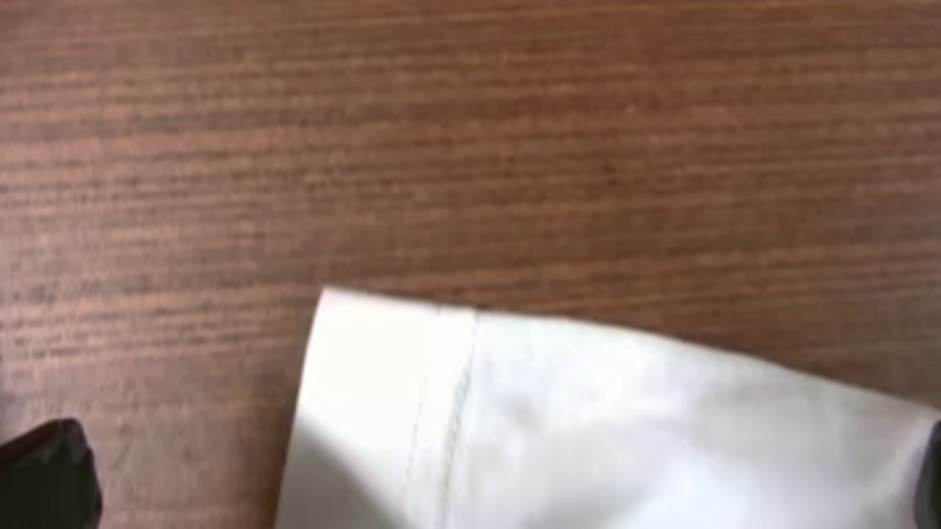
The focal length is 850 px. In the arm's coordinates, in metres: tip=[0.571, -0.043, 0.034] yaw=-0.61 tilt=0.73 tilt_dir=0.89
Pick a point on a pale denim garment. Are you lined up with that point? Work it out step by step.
Pale denim garment: at (562, 475)
Spot straight below the gripper: (491, 446)
Offset right in the image ~ 0.011 m
Offset up in the image ~ -0.004 m
Image right, in the arm's axes = (cos(yaw), sin(yaw)) = (cos(-0.61), sin(-0.61)) = (0.820, -0.573)
Image up, in the arm's axes = (-sin(yaw), cos(yaw)) = (0.573, 0.820)
Move = offset right * image right + offset up * image up = 0.011 * (0.820, -0.573) + (-0.004) * (0.573, 0.820) = (0.007, -0.010) m
Target = tip + move = (0.571, -0.043) + (0.007, -0.010) = (0.578, -0.053) m
Length of the move = sqrt(0.007**2 + (-0.010)**2) = 0.012 m
Lined up (within 0.02 m)? 0.012 < 0.02, so yes
